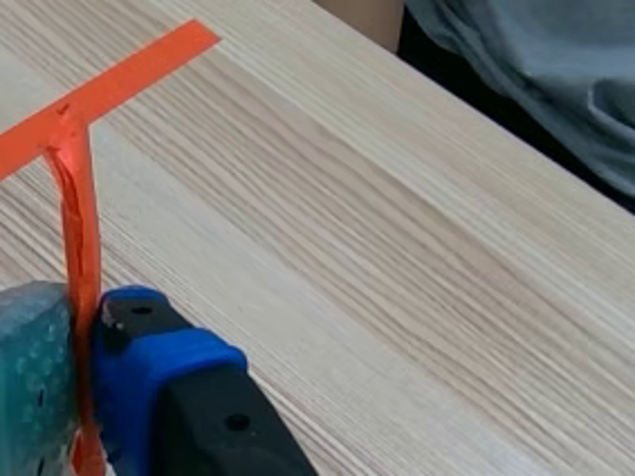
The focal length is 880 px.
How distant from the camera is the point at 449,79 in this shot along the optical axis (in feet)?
2.375

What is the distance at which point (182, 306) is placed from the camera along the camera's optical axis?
1.107 feet

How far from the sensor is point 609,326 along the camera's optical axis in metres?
0.393

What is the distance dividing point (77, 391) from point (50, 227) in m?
0.229

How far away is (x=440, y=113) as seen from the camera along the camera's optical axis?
45.1cm

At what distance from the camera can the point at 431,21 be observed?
2.364 feet

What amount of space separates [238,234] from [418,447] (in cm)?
11.2

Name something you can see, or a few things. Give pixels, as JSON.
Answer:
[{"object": "red strap", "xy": [72, 236]}]

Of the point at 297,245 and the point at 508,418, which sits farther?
the point at 297,245

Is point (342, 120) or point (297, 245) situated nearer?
point (297, 245)

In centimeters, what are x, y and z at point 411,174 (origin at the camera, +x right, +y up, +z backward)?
(4.2, 2.9, -41.9)

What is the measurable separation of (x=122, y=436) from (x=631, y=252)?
14.09 inches

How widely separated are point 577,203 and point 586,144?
24.9cm

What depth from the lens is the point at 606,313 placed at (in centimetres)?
39.7

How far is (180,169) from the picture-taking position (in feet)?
1.250

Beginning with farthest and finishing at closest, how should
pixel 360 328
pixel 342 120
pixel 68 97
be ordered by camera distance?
pixel 342 120
pixel 68 97
pixel 360 328

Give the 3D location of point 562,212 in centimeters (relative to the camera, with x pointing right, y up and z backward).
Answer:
(11.1, 1.1, -42.9)

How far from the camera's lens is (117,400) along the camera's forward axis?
10.9 centimetres
